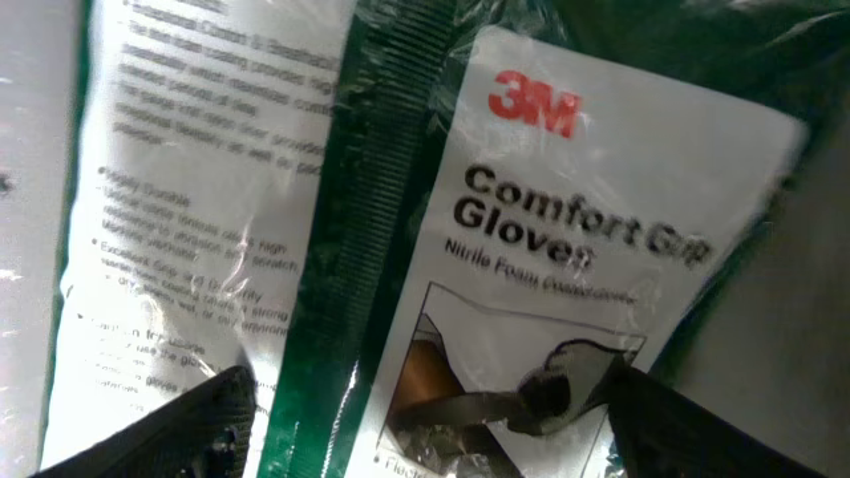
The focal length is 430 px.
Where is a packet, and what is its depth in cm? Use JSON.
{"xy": [210, 86], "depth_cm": 8.2}
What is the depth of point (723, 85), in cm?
7.7
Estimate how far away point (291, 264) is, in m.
0.09
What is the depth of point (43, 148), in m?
0.09
